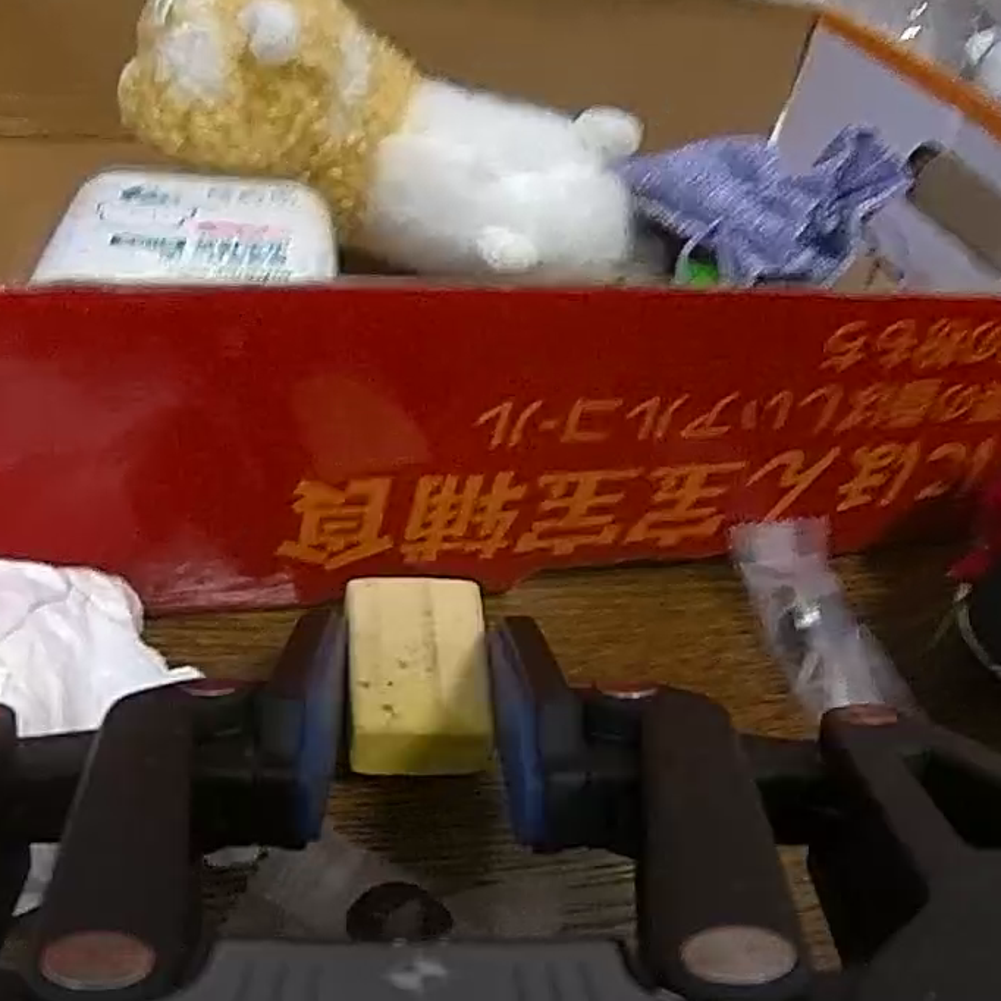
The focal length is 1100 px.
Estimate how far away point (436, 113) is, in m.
0.275
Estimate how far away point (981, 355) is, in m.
0.198
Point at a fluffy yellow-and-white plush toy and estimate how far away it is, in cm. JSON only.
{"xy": [251, 72], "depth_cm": 22.7}
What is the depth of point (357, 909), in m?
0.141
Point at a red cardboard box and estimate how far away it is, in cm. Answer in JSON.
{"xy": [203, 442], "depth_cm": 16.6}
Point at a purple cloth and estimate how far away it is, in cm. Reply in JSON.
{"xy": [724, 197], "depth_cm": 28.5}
